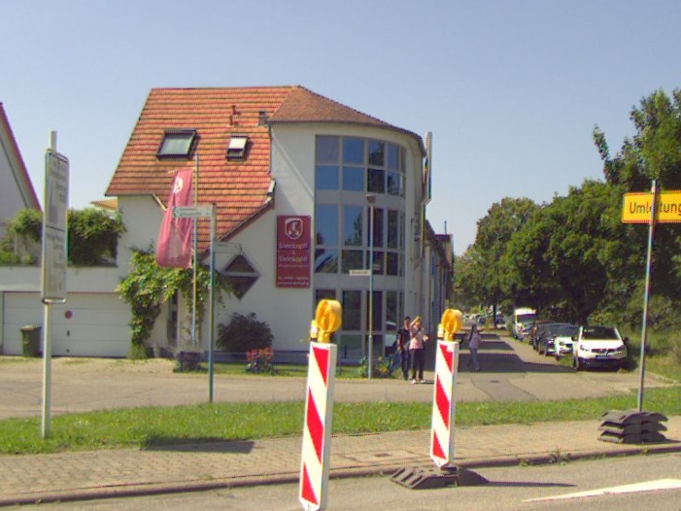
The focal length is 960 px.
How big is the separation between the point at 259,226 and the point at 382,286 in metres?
4.97

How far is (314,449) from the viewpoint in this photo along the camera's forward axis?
627 cm

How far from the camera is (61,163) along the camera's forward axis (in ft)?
35.9

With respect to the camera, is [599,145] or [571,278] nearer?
[599,145]

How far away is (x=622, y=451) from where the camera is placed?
1050cm

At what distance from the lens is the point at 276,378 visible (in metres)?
24.4

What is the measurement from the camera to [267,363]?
28.3 metres

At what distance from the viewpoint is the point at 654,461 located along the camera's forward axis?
9665mm

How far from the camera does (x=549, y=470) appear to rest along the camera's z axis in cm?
898

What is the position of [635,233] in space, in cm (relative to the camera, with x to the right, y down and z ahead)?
(930, -65, 3014)

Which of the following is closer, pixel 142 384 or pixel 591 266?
pixel 142 384

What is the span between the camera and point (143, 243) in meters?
34.1

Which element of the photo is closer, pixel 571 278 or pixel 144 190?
pixel 144 190

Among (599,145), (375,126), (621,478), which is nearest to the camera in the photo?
(621,478)

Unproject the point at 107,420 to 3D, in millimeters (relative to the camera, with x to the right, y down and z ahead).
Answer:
(-2841, 1918, 11567)

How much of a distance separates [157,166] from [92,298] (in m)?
5.15

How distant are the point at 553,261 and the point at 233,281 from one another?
12.9 meters

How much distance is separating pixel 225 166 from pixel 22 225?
7.67 m

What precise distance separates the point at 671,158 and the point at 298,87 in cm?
1493

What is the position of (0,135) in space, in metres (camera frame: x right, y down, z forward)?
(-14.83, -5.02, 41.90)

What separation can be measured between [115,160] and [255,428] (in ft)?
84.7

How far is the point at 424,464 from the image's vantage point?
8.67m

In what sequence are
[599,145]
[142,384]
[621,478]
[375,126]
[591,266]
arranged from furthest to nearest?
[591,266]
[375,126]
[599,145]
[142,384]
[621,478]
